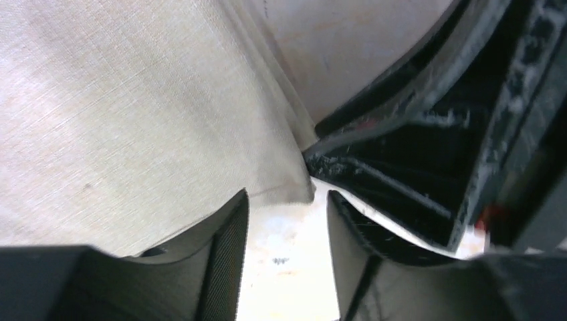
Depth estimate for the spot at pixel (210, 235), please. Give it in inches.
3.5 in

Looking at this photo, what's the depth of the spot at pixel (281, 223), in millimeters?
196 mm

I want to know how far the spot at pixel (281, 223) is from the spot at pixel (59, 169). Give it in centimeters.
13.7 cm

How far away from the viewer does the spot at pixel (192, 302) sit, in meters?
0.062 m

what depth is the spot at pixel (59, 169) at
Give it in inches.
6.6 in

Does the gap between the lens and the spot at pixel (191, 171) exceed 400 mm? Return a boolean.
false

